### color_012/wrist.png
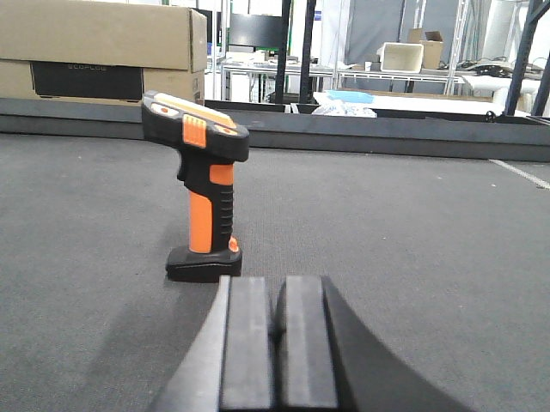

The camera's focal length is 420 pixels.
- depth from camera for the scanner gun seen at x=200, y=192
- About 41.5 cm.
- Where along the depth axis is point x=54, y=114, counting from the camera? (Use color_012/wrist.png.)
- Roughly 97.1 cm.
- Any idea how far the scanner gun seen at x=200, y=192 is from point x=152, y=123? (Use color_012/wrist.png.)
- Estimated: 8.1 cm.
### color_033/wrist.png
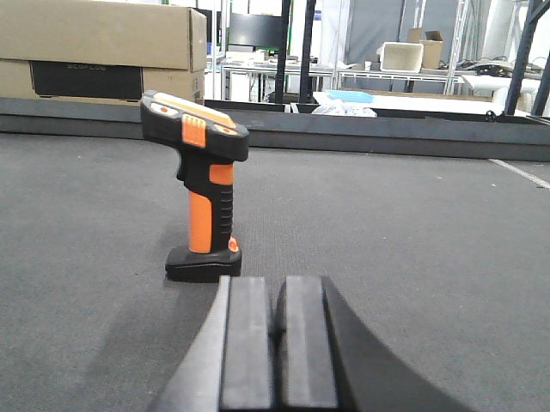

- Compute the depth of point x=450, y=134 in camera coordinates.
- Somewhere near 99.0 cm.
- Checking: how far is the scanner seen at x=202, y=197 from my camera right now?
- Its depth is about 41.8 cm.
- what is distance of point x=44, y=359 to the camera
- 32.3 cm, roughly.
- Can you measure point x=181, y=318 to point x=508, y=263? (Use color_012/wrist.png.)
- 38.8 cm
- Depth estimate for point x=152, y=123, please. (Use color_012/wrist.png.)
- Its depth is about 37.4 cm.
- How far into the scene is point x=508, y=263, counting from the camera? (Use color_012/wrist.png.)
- I'd estimate 51.1 cm.
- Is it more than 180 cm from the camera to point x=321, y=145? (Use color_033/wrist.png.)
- Nope
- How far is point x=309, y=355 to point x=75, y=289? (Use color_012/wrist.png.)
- Straight line: 39.0 cm.
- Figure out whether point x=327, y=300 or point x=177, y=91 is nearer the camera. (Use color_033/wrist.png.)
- The nearer one is point x=327, y=300.
